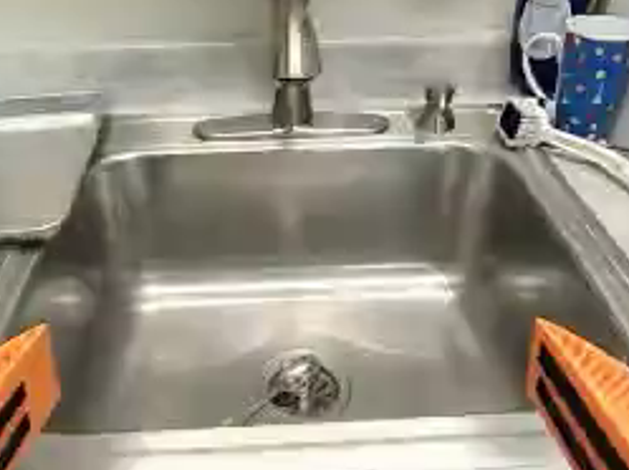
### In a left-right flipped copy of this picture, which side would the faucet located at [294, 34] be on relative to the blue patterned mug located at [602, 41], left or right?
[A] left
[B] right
[B]

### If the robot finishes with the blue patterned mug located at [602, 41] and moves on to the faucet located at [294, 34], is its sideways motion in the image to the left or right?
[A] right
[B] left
[B]

